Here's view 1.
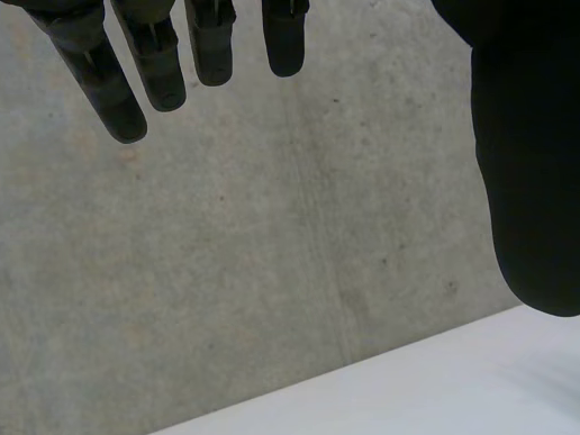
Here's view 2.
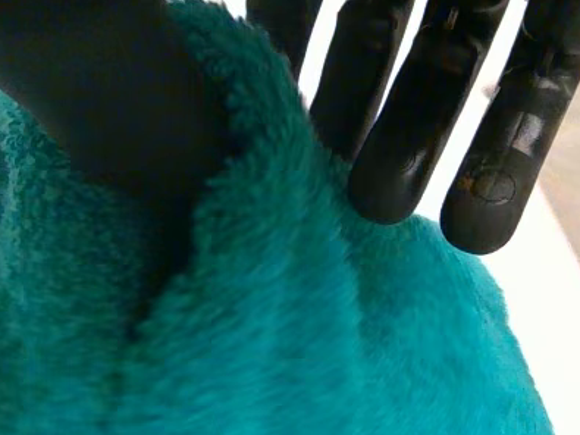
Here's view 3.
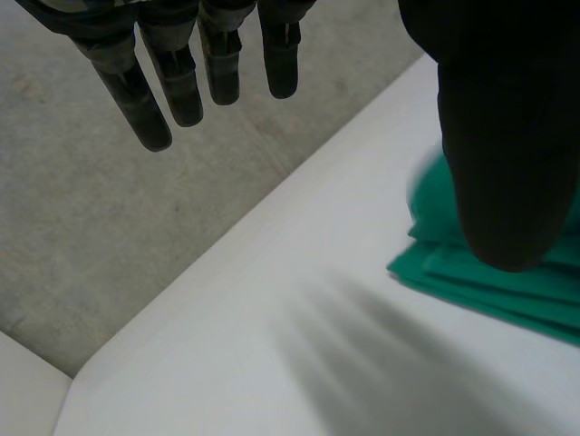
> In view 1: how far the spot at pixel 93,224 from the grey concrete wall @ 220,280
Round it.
I get 0.20 m.
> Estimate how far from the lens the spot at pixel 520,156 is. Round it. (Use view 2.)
Close to 0.11 m.
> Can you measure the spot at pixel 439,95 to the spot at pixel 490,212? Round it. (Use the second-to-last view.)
0.03 m or so.
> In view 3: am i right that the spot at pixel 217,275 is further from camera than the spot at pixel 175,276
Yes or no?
no
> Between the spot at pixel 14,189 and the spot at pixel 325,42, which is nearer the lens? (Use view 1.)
I'd say the spot at pixel 14,189.
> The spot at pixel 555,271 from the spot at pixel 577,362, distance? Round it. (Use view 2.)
~0.13 m
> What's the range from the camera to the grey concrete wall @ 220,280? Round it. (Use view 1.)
0.68 m from the camera.
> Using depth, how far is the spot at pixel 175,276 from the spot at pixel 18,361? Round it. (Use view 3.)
The distance is about 0.28 m.
